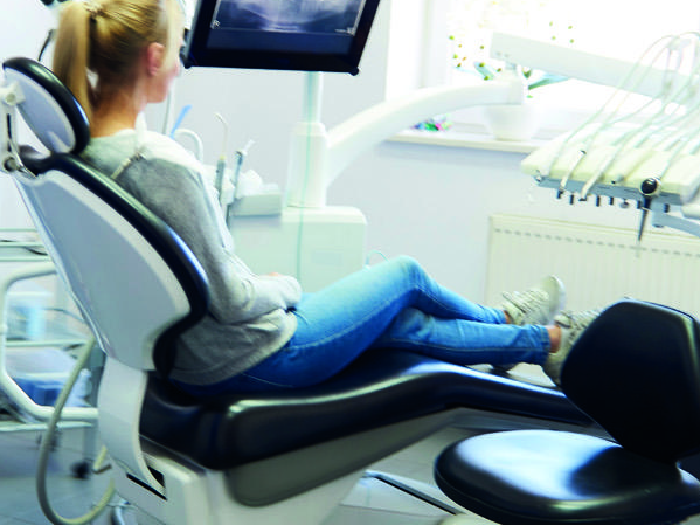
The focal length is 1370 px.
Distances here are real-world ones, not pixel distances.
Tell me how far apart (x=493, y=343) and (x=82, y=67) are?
3.04 ft

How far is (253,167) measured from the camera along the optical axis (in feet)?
14.8

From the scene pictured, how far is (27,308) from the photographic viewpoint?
11.2 ft

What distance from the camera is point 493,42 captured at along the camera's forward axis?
273cm

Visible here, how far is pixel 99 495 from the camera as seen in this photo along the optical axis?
337 cm

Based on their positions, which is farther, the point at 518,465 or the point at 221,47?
the point at 221,47

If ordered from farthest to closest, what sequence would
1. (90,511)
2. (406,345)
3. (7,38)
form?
(7,38) → (90,511) → (406,345)

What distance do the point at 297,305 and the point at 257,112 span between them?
219 cm

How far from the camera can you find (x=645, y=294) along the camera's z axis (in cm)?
389

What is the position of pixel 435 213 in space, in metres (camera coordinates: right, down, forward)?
(0.26, -0.15, 4.20)

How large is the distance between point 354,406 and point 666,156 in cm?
70

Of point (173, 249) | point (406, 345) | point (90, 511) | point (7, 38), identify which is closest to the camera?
point (173, 249)

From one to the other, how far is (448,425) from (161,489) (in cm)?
51

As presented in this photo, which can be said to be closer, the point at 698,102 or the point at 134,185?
the point at 134,185

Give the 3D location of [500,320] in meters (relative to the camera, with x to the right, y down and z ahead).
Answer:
(0.29, 0.11, 2.72)

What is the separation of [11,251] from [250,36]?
1.04 metres

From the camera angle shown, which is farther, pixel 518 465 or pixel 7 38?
pixel 7 38

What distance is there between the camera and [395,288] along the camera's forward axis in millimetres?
2467

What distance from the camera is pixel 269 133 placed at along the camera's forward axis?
4.44 metres

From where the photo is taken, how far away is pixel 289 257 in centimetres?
282

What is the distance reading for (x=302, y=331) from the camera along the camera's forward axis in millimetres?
2314

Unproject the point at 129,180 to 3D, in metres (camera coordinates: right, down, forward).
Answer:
(-0.35, -0.13, 2.14)

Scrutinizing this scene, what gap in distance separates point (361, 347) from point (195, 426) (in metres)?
0.35
